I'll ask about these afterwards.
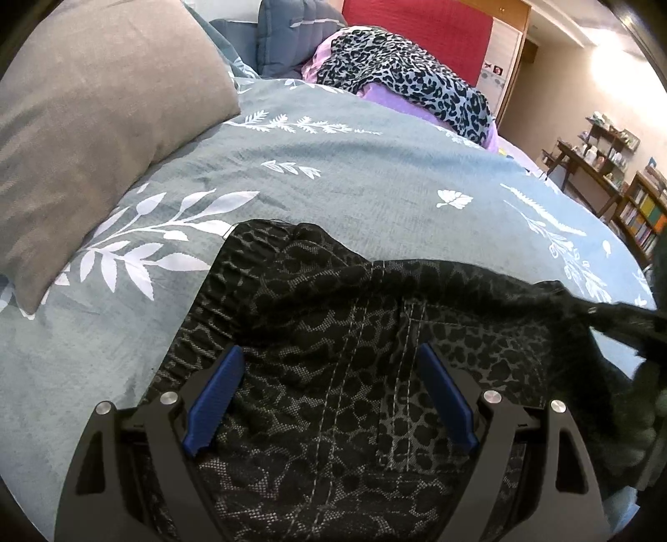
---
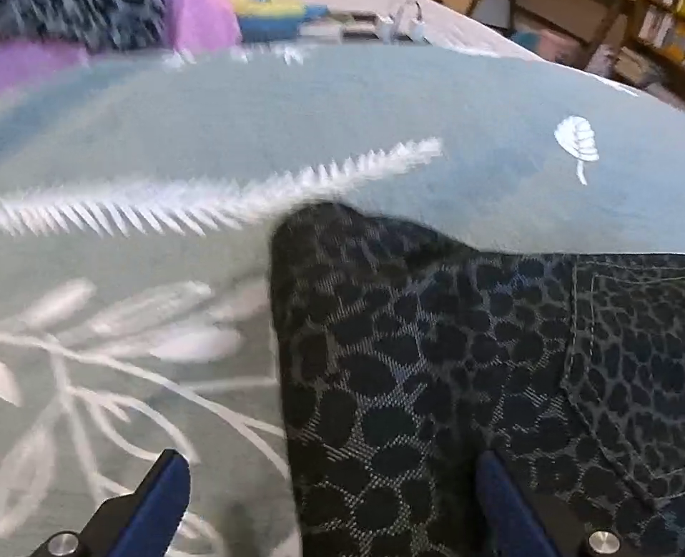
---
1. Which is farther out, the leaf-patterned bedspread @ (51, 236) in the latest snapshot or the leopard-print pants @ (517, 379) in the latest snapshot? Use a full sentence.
Depth comparison of the leaf-patterned bedspread @ (51, 236) in the latest snapshot and the leopard-print pants @ (517, 379) in the latest snapshot: the farther is the leaf-patterned bedspread.
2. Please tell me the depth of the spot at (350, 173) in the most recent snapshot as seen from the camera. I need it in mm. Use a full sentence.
As far as I can tell, the spot at (350, 173) in the most recent snapshot is 250 mm from the camera.
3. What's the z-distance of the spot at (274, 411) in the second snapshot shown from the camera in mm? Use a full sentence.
In camera coordinates, the spot at (274, 411) in the second snapshot shown has a depth of 152 mm.
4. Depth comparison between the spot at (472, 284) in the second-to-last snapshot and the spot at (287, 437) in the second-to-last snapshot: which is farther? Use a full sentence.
Seen from the camera, of the spot at (472, 284) in the second-to-last snapshot and the spot at (287, 437) in the second-to-last snapshot the further one is the spot at (472, 284) in the second-to-last snapshot.
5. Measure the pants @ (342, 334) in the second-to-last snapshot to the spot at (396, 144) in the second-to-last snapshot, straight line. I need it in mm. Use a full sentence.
The distance separating the pants @ (342, 334) in the second-to-last snapshot and the spot at (396, 144) in the second-to-last snapshot is roughly 335 mm.
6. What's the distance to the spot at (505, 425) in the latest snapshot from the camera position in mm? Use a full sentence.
The image puts the spot at (505, 425) in the latest snapshot at a depth of 138 mm.
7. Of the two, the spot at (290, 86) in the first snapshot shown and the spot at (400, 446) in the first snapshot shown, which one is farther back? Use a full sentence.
Between the spot at (400, 446) in the first snapshot shown and the spot at (290, 86) in the first snapshot shown, the one that lies farther from the camera is the spot at (290, 86) in the first snapshot shown.
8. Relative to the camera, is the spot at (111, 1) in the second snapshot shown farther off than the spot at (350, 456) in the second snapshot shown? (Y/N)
Y
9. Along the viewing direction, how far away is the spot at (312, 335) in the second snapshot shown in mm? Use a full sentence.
From the lens, the spot at (312, 335) in the second snapshot shown is about 144 mm away.
